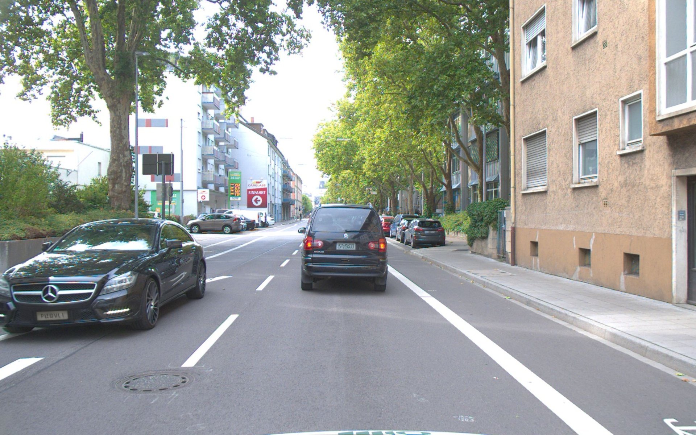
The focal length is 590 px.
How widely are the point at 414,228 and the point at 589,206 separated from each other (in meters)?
17.3

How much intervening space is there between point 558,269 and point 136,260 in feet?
32.8

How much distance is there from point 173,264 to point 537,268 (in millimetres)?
9995

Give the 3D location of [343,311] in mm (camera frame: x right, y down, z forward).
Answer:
(-154, 1462, 9154)

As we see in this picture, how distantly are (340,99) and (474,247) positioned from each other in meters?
46.6

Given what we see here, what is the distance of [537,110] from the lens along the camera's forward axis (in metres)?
15.3

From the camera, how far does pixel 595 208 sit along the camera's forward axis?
1213 centimetres

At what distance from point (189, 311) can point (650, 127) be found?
8.05 metres

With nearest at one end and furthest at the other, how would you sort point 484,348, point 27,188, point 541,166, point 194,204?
point 484,348, point 541,166, point 27,188, point 194,204

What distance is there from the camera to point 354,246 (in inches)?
429

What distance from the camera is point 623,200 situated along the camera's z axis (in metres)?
10.9

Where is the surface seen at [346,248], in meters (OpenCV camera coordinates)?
(-0.13, 0.61, 10.89)

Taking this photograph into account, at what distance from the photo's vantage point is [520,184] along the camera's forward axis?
1669cm

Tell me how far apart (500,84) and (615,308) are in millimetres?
16801

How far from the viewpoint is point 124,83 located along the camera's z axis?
29655mm

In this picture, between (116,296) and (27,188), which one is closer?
(116,296)

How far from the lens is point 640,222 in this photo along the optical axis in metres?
10.4

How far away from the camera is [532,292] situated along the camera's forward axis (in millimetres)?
11044

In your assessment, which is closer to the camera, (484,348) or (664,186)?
(484,348)

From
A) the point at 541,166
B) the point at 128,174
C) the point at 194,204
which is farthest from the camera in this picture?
the point at 194,204

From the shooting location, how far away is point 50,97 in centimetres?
3497

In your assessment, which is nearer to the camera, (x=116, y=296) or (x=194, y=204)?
(x=116, y=296)

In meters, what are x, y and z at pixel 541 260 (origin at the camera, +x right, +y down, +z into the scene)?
(4.85, 1.13, 15.08)
